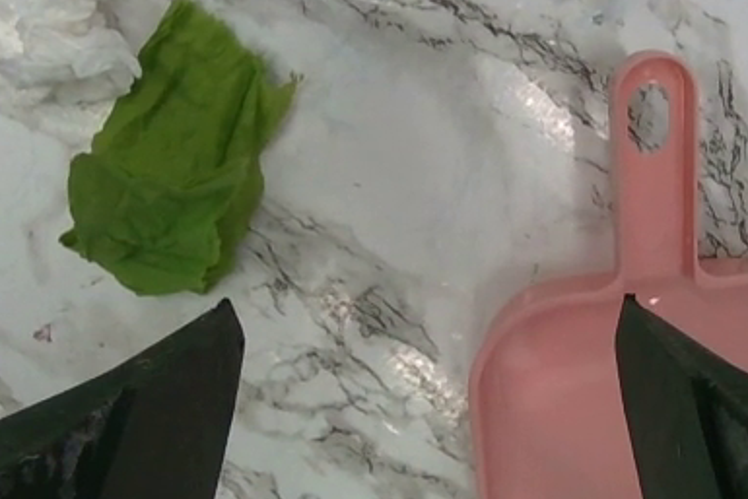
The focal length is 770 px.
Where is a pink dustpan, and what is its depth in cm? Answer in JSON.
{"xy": [558, 476], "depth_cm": 30.7}
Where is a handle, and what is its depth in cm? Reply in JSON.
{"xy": [657, 183], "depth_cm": 25.5}
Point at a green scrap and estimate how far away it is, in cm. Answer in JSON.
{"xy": [166, 189], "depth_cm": 23.8}
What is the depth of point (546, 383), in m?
0.299
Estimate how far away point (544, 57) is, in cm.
27.9
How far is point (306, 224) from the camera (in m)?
0.289
